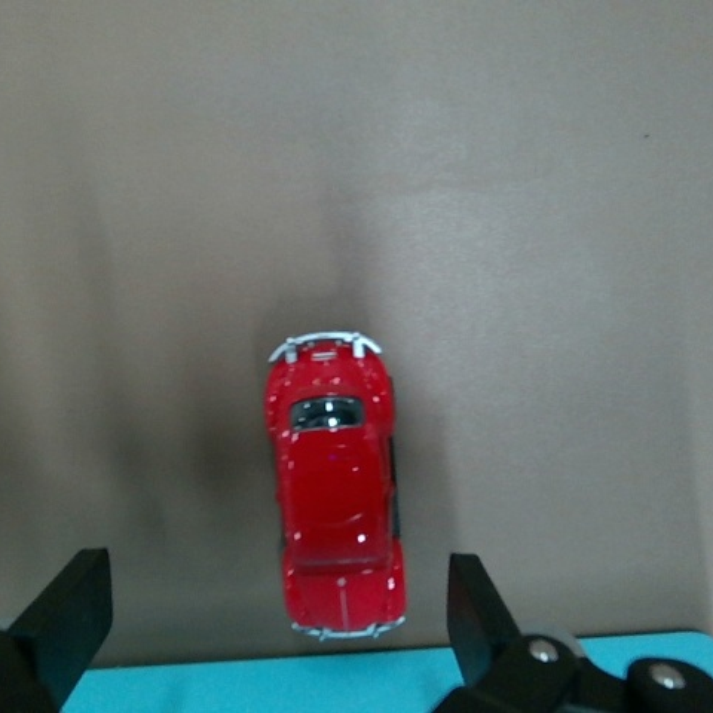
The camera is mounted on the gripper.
The TCP must translate sideways to align with the box @ column 409, row 687, by 4.2 cm to the right.
In the end effector's own frame, reaching the toy @ column 336, row 490 takes a move of 1.5 cm to the right, 1.3 cm up and 2.7 cm forward.
For the fingertips to be even with the box @ column 409, row 687, the arm must advance 3.5 cm.
